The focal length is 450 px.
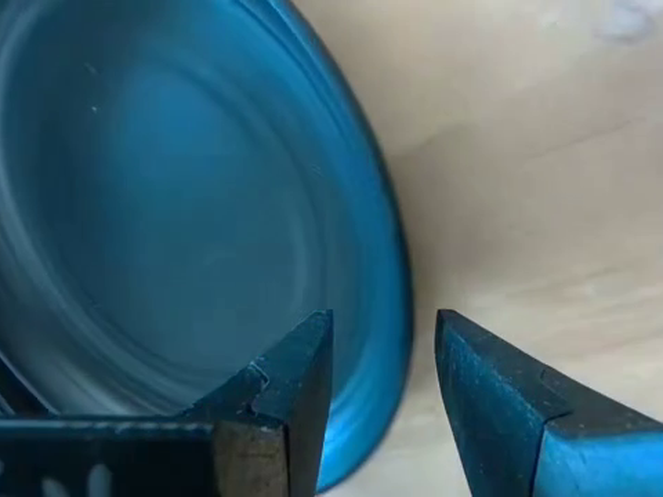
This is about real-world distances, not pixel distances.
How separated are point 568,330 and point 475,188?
0.044 meters

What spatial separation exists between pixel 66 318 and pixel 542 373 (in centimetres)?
19.3

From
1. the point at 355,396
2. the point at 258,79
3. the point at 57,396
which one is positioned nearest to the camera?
the point at 258,79

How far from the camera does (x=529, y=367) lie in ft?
0.240

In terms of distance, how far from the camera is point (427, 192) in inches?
4.52

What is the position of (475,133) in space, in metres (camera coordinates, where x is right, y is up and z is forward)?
(0.034, 0.027, 0.104)

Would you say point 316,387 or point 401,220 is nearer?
point 316,387

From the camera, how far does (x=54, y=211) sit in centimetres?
17.8

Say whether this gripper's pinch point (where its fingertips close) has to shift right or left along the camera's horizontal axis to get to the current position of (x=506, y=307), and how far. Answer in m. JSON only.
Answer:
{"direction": "right", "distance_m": 0.032}

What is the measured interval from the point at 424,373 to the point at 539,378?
72mm

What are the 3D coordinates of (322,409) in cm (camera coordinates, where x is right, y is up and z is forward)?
(-0.2, -3.1, 8.7)

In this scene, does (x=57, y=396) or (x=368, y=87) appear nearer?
(x=368, y=87)

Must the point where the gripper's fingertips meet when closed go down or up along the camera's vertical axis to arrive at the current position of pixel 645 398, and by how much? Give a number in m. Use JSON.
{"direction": "down", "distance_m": 0.019}

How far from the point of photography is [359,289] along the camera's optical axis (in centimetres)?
13.3

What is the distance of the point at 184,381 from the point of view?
0.591 ft

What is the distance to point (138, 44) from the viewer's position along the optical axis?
0.432ft

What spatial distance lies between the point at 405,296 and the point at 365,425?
55 mm

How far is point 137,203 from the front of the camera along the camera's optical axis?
0.519 feet

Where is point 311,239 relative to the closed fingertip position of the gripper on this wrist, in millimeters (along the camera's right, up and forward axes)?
(-20, 23, 25)

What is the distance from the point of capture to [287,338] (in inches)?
3.40

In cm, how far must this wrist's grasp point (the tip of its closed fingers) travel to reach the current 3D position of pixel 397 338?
2.8

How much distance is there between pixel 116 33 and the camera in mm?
134

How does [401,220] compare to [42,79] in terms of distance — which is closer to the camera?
[401,220]

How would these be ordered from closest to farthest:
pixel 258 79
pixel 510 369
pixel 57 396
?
pixel 510 369 < pixel 258 79 < pixel 57 396

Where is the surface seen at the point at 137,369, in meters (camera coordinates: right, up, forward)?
(-0.081, -0.050, 0.189)

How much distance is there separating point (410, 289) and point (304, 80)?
64mm

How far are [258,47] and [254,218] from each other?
0.049 metres
